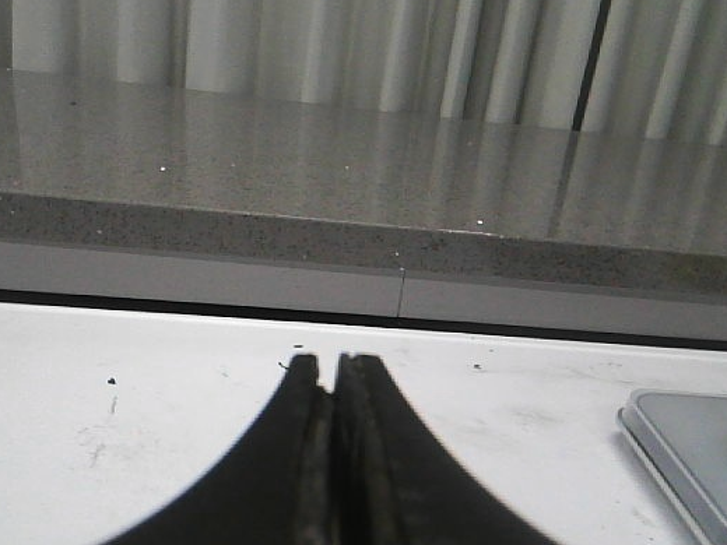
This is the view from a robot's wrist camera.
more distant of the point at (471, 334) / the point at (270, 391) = The point at (471, 334).
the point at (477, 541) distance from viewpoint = 67 mm.
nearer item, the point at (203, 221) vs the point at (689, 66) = The point at (203, 221).
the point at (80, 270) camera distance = 572 mm.
